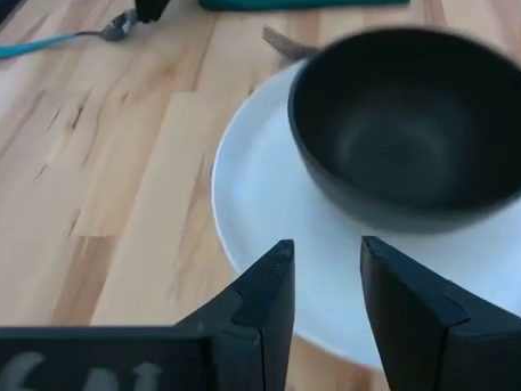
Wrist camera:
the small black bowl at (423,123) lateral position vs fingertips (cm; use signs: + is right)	+8.7
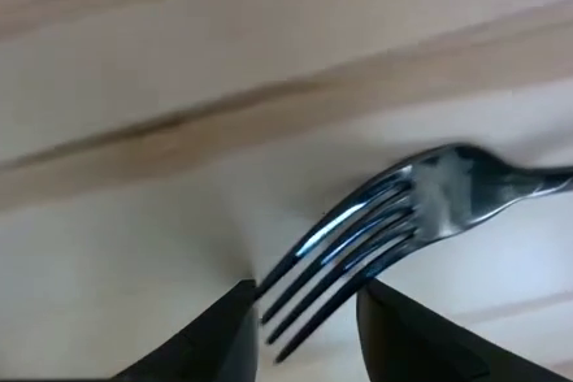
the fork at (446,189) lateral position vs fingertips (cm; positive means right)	+3.3
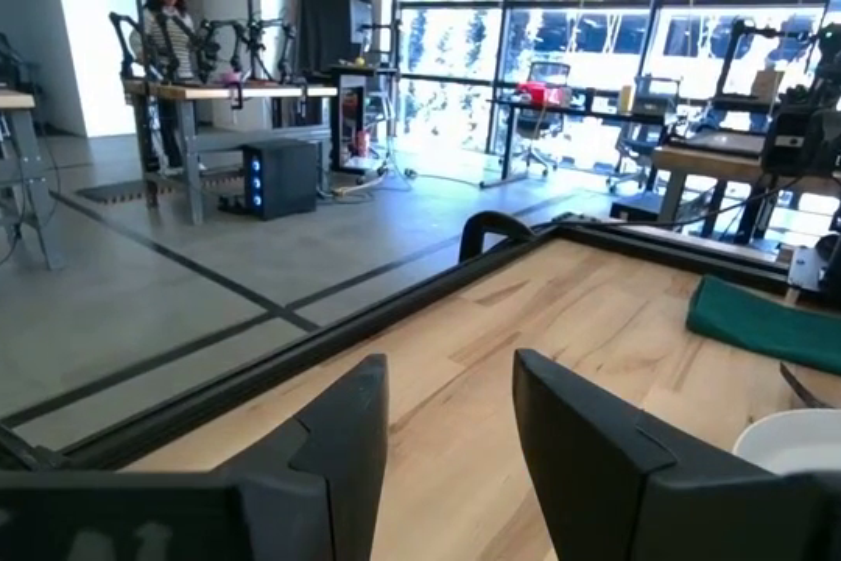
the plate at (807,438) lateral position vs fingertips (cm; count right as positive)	+27.7
